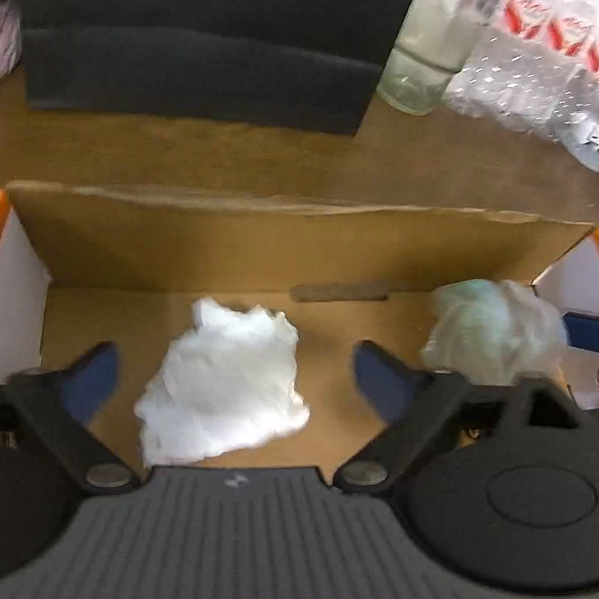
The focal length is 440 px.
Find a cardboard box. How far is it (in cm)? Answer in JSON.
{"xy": [66, 269], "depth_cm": 19.6}
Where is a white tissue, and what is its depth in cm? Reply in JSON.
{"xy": [222, 390], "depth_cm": 16.3}
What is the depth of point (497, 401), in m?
0.079
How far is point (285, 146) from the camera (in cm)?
30.8
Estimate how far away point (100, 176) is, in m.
0.262
